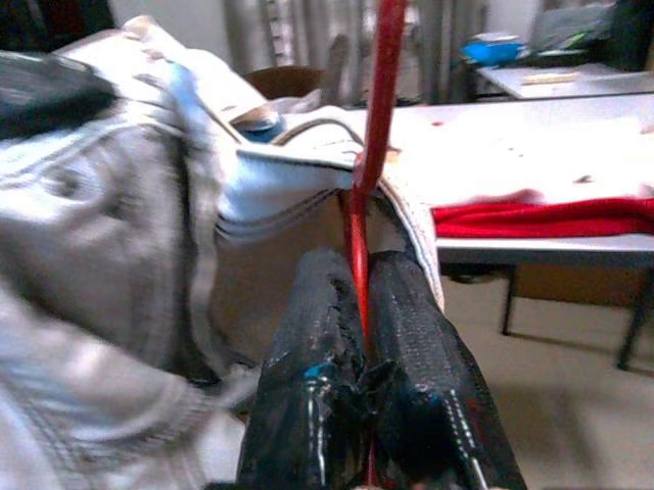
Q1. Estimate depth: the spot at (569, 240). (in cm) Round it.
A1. 34cm

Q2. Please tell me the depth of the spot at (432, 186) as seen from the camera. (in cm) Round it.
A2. 41cm

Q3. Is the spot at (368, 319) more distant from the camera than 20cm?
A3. no

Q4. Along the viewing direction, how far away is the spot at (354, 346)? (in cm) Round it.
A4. 6cm

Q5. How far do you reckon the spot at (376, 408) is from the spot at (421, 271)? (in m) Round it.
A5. 0.03m

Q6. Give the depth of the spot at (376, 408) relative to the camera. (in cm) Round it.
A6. 6cm

